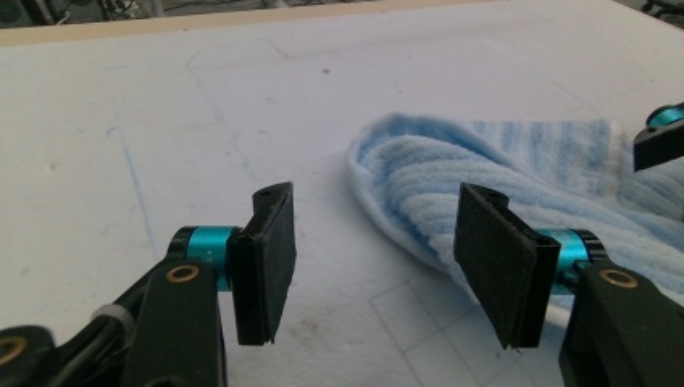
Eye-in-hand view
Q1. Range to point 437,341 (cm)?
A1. approximately 13.8 cm

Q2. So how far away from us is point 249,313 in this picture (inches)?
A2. approximately 2.9 in

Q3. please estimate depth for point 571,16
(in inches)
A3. approximately 17.6 in

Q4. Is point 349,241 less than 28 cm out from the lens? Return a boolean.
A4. true

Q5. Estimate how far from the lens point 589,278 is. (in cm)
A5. approximately 6.5 cm

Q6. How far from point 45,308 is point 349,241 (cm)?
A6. approximately 12.0 cm

